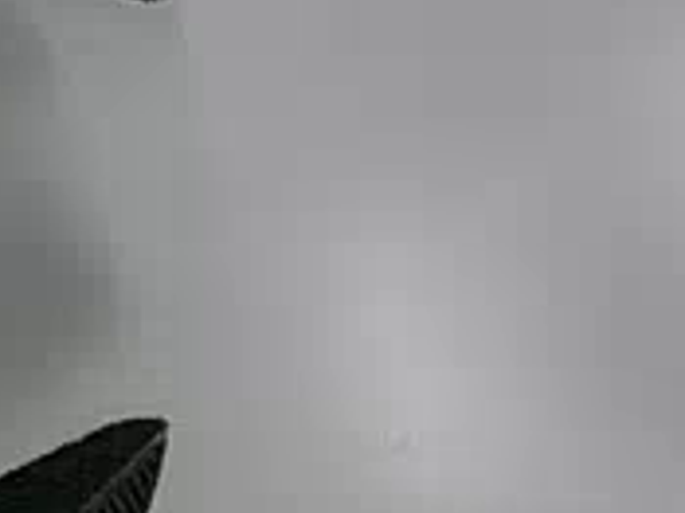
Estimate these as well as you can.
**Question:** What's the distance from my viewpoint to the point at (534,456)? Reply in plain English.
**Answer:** The camera is 32.8 cm from the point at (534,456).

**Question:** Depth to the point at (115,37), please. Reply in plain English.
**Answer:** Approximately 20.6 cm.

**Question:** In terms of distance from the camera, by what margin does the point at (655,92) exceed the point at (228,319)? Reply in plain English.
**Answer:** 12.7 cm, approximately.

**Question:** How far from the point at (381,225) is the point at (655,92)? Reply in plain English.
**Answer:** It's about 17.1 cm.

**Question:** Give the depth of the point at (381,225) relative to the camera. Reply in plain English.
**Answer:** Estimated at 26.5 cm.

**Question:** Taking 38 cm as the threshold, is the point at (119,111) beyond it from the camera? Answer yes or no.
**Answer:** No.

